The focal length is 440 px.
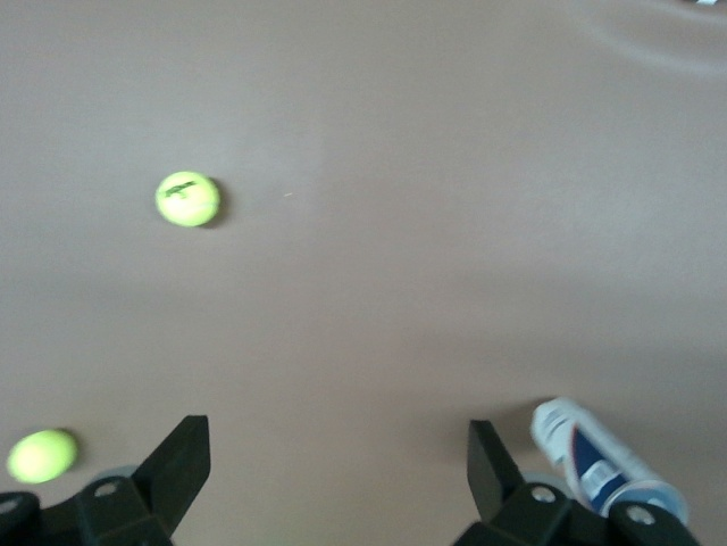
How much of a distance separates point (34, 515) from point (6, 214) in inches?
25.78

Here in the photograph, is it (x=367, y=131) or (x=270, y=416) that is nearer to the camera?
(x=367, y=131)

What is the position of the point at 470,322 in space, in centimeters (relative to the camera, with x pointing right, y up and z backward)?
(14.2, -6.1, -60.3)

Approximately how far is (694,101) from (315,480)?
2.369 ft

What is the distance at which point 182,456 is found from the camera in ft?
0.430

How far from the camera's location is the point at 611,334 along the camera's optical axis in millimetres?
603

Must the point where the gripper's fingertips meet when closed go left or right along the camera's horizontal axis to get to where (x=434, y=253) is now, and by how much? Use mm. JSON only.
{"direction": "right", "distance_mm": 101}

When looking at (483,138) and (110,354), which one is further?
(110,354)

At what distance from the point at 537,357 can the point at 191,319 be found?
48.4 cm

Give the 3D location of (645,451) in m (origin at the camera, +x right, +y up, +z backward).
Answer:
(0.400, -0.248, -0.625)

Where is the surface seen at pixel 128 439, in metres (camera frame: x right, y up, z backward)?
(-0.346, -0.235, -0.635)

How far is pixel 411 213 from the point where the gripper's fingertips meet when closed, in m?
0.450

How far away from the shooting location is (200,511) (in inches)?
25.53

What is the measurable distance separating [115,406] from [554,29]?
0.783 meters

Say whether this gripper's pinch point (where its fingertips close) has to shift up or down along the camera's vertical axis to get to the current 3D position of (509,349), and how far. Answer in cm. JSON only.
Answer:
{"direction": "down", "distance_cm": 3.7}

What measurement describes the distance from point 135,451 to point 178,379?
131 mm

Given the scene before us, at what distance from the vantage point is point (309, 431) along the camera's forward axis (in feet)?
2.062

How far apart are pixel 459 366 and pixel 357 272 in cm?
19.4

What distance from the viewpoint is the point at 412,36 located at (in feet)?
1.814

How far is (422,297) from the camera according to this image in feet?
1.966

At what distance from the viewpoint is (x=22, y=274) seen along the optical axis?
0.604 meters

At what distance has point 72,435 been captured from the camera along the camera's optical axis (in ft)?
2.087

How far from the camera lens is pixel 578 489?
46.2 cm

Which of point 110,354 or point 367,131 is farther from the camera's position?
point 110,354

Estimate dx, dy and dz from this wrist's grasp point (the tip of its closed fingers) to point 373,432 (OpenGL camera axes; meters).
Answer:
(0.019, -0.159, -0.463)
